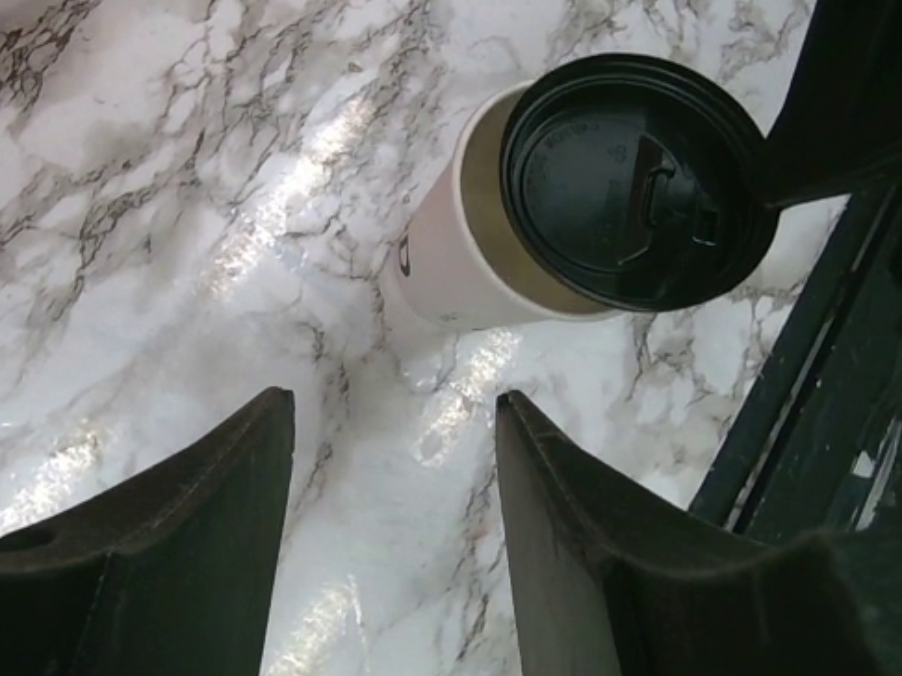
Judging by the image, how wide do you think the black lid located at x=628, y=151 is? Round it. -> 0.08 m.
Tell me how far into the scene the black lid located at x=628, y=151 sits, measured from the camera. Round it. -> 0.23 m.
